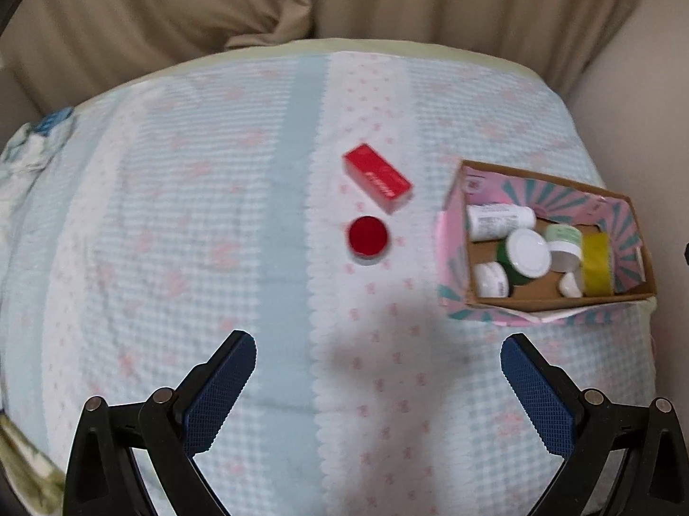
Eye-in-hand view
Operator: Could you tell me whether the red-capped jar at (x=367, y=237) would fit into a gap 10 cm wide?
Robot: Yep.
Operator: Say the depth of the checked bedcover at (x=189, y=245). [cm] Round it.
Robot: 36 cm.
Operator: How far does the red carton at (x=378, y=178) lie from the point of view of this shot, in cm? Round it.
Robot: 38 cm.
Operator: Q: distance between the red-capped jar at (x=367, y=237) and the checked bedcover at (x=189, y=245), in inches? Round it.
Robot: 10 in.
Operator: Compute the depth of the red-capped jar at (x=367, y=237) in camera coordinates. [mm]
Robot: 351 mm.
